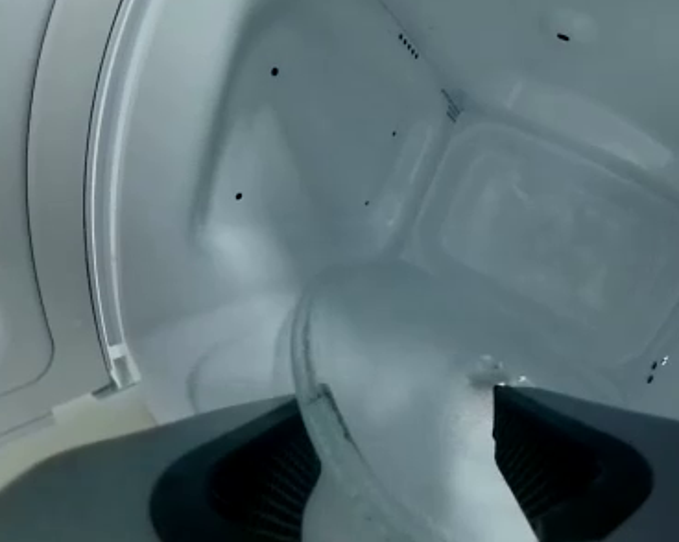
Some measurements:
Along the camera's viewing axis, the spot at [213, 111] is 99 millimeters out.
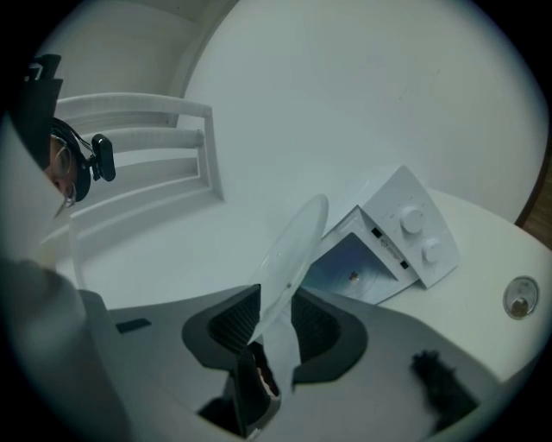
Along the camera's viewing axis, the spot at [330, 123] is 438 millimeters out.
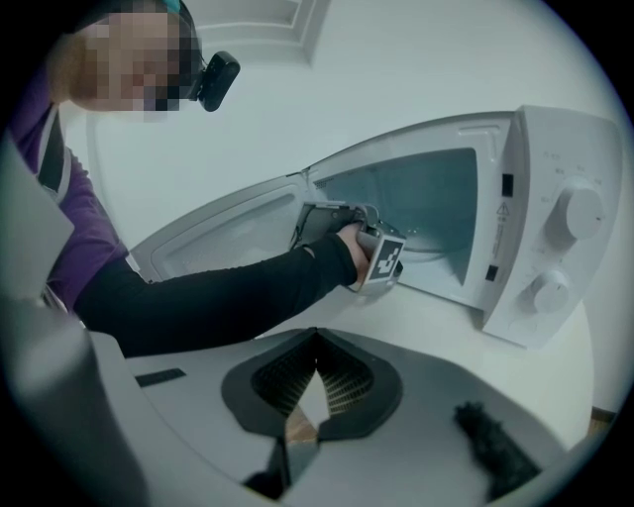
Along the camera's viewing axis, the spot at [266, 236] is 284 millimeters out.
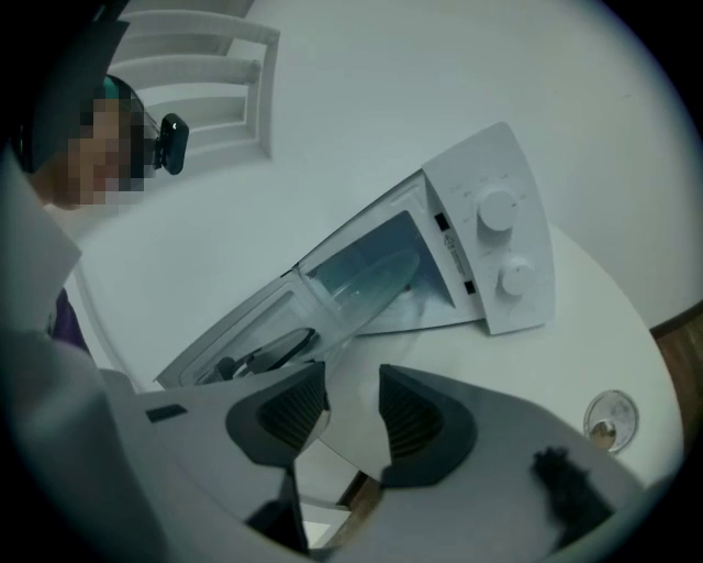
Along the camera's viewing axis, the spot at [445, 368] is 220 millimeters out.
